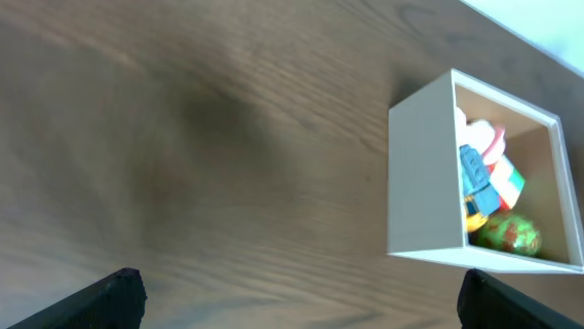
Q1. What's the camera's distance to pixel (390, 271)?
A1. 36.9 cm

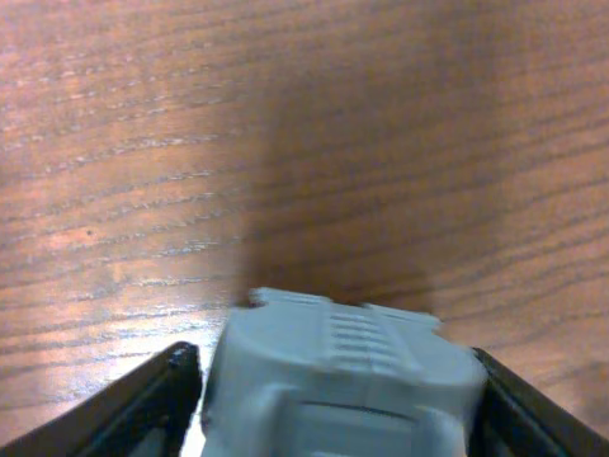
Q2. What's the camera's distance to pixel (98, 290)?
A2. 13.1 cm

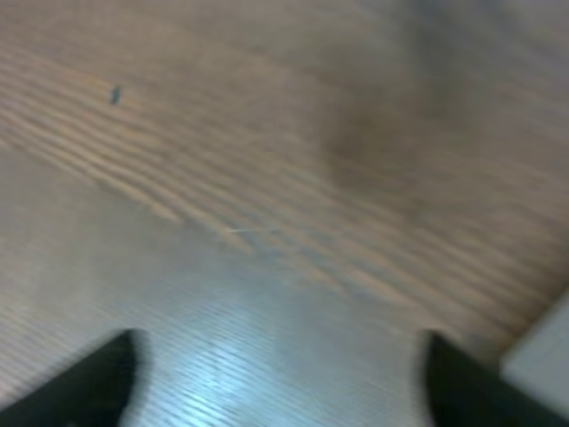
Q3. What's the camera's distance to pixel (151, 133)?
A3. 30.5 cm

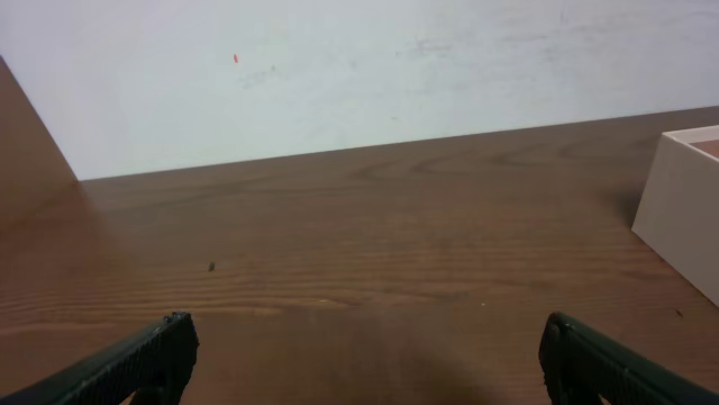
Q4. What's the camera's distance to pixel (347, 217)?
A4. 44.7 cm

